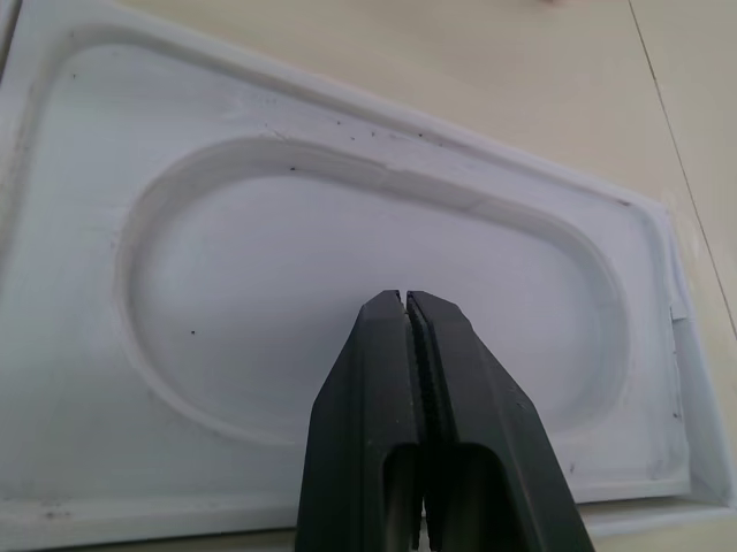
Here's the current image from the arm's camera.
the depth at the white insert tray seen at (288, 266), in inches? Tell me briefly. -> The white insert tray seen at (288, 266) appears at a camera distance of 3.8 inches.
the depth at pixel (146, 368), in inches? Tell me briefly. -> Pixel (146, 368) appears at a camera distance of 3.1 inches.
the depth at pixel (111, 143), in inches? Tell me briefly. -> Pixel (111, 143) appears at a camera distance of 3.4 inches.
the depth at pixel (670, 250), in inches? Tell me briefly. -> Pixel (670, 250) appears at a camera distance of 5.9 inches.
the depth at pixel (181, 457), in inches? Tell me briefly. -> Pixel (181, 457) appears at a camera distance of 3.0 inches.
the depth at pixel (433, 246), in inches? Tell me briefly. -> Pixel (433, 246) appears at a camera distance of 4.5 inches.
